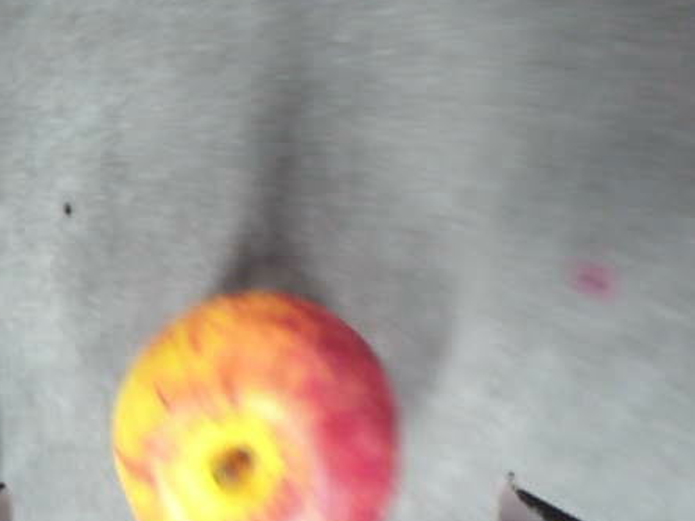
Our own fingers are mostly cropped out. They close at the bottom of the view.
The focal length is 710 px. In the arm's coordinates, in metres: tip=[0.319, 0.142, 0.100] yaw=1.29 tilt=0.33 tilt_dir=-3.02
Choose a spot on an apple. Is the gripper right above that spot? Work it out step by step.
Apple: at (256, 422)
Spot straight below the gripper: (277, 472)
Error right in the picture ≈ -0.005 m
Error up in the picture ≈ 0.011 m
Picture right, in the arm's axes = (cos(yaw), sin(yaw)) = (cos(1.29), sin(1.29)) = (0.277, 0.961)
Picture up, in the arm's axes = (-sin(yaw), cos(yaw)) = (-0.961, 0.277)
Move = error right * picture right + error up * picture up = -0.005 * (0.277, 0.961) + 0.011 * (-0.961, 0.277) = (-0.012, -0.002) m
New position = tip + move = (0.319, 0.142) + (-0.012, -0.002) = (0.307, 0.140) m
Distance to move = sqrt((-0.012)^2 + (-0.002)^2) = 0.012 m
Lined up (within 0.02 m)? 0.012 < 0.02, so yes
